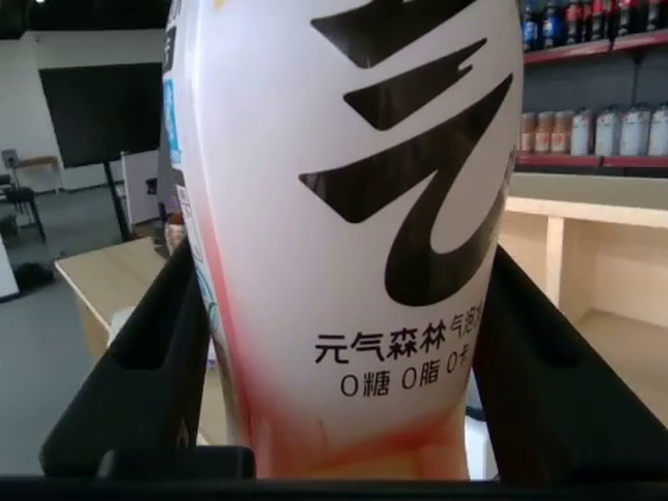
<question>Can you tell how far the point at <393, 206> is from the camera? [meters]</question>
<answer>0.069 meters</answer>
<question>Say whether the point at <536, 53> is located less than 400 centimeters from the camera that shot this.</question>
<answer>yep</answer>
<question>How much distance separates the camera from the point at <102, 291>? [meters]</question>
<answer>0.986 meters</answer>
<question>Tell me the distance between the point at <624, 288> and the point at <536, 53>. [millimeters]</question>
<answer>1698 millimeters</answer>
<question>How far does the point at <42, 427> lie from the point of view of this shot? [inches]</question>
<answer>78.1 inches</answer>
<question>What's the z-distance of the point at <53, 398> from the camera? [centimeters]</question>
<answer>221.6 centimeters</answer>
